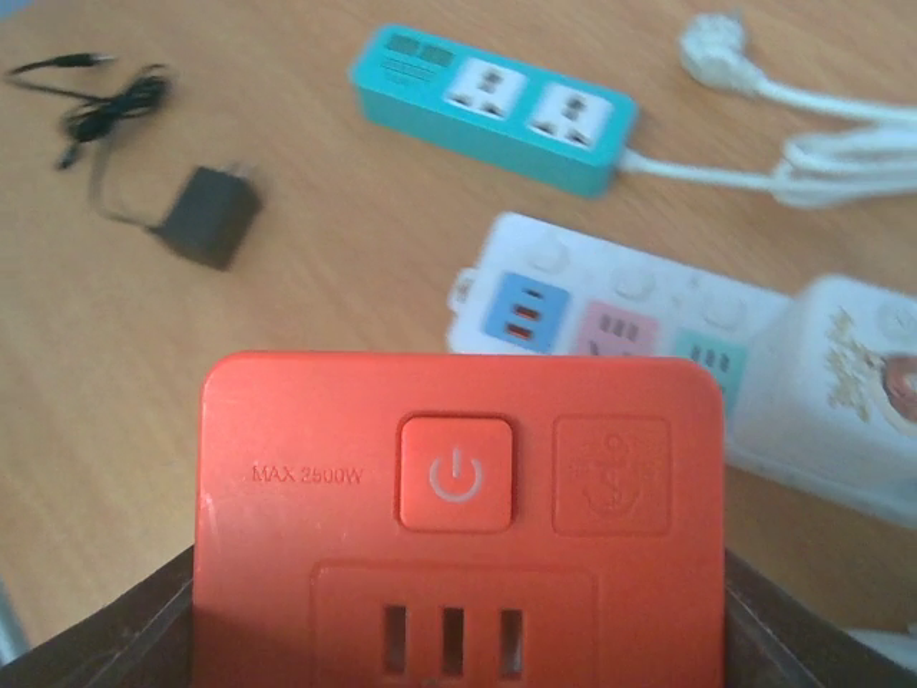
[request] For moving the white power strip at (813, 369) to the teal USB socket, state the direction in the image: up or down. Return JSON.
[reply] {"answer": "up"}
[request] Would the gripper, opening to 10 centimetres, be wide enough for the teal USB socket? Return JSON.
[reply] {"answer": true}
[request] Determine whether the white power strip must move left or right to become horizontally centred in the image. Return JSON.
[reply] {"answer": "left"}
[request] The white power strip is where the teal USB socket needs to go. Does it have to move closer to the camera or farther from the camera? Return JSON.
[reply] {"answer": "closer"}
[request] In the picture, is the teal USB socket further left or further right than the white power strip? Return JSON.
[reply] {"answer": "left"}
